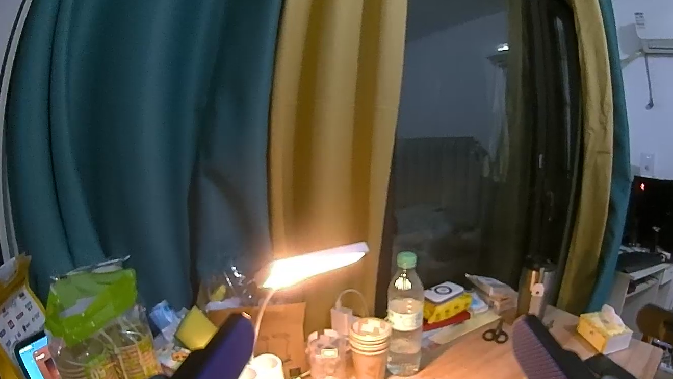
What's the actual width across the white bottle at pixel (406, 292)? That'd be about 2.3 inches.
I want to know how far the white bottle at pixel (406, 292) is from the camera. 20.0 inches from the camera.
